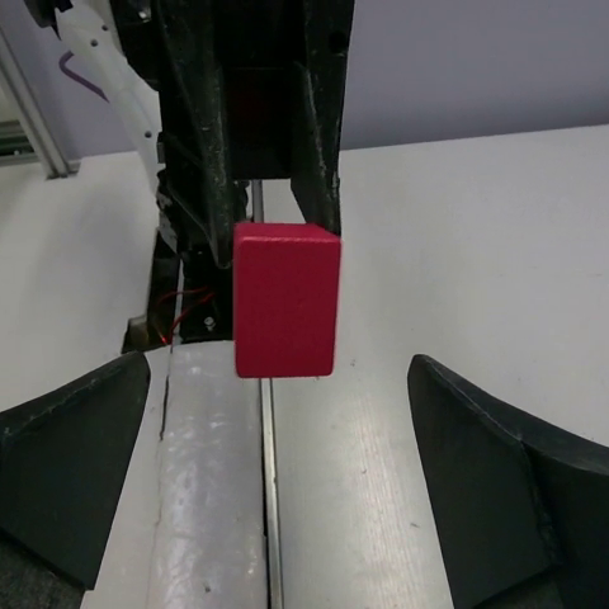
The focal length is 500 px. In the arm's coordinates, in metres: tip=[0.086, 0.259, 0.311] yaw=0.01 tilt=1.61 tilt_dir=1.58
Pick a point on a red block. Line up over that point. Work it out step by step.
Red block: pixel (286, 263)
Where the gripper would land: (275, 364)
Gap right in the image ~ 0.005 m
Gap up in the image ~ 0.015 m
Image right, in the arm's axes = (cos(yaw), sin(yaw)) = (cos(0.01), sin(0.01)) = (1.000, 0.010)
Image up, in the arm's axes = (-sin(yaw), cos(yaw)) = (-0.010, 1.000)
Move = gap right * image right + gap up * image up = 0.005 * (1.000, 0.010) + 0.015 * (-0.010, 1.000) = (0.005, 0.015) m
Goal = tip + move = (0.086, 0.259) + (0.005, 0.015) = (0.091, 0.274) m
Length of the move = sqrt(0.005**2 + 0.015**2) = 0.016 m
Lined up before moving (within 0.02 m)? 0.016 < 0.02, so yes
